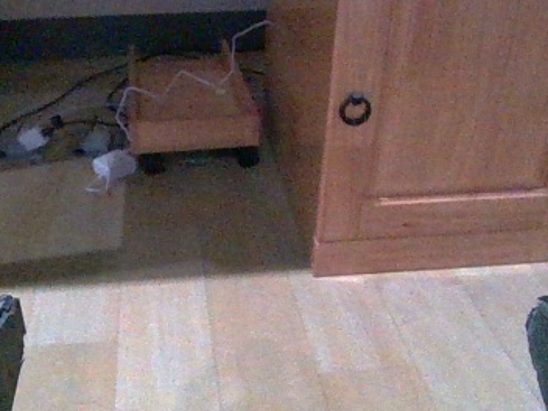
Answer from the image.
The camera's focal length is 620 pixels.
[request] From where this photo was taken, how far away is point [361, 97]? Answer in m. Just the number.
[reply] 0.840
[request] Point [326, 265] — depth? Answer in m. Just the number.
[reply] 0.978
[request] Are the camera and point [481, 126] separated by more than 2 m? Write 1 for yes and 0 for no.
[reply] 0
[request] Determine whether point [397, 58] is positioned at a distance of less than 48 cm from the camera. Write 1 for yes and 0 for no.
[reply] 0
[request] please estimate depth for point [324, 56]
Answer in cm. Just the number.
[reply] 83.9
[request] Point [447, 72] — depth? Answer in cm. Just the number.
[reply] 84.3
